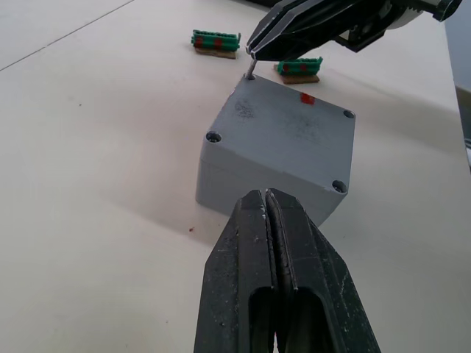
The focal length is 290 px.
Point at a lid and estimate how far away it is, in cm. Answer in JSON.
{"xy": [290, 129], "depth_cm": 14.7}
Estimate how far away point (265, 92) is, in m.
0.156
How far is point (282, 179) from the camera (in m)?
0.132
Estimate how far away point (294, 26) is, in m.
0.144
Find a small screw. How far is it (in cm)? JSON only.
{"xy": [249, 73], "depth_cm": 15.6}
